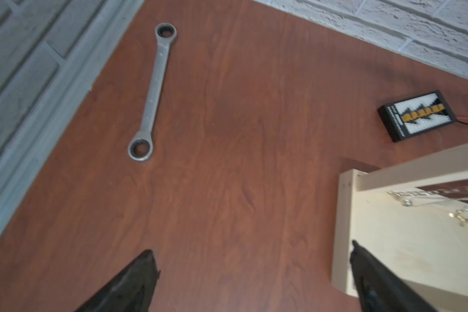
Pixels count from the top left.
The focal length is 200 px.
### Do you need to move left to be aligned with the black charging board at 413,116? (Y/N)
N

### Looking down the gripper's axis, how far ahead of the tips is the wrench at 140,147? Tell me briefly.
Estimated 20.0 cm.

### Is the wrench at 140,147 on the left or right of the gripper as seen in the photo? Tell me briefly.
That's left.

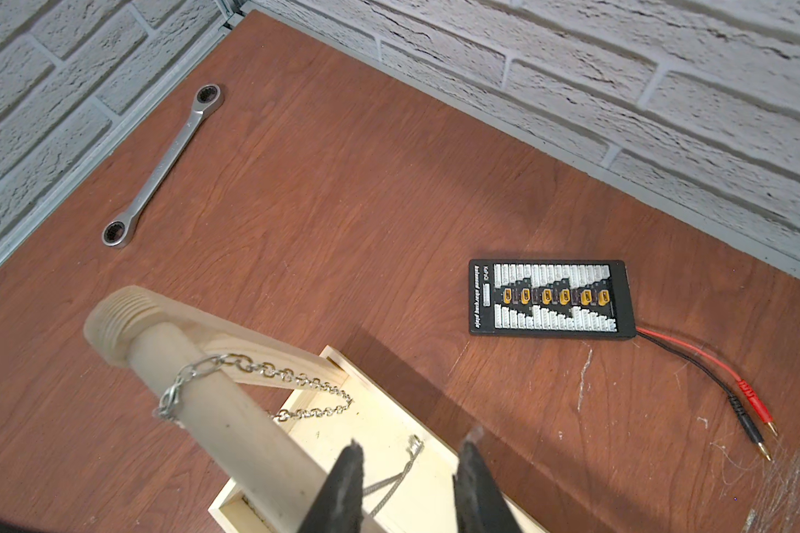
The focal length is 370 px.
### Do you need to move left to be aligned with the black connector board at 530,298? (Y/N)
N

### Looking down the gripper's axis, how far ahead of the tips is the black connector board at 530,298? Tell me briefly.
Estimated 22.7 cm.

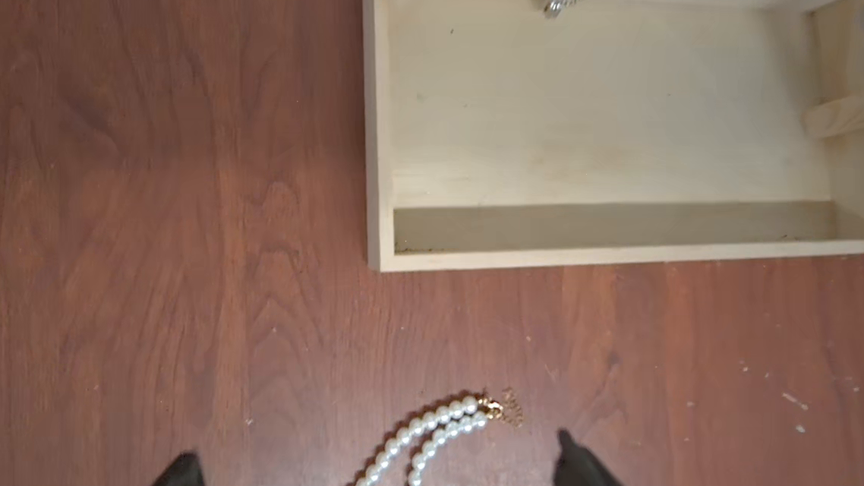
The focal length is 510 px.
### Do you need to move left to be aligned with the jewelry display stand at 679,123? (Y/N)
N

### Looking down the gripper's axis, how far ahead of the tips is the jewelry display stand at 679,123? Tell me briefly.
Estimated 22.4 cm.

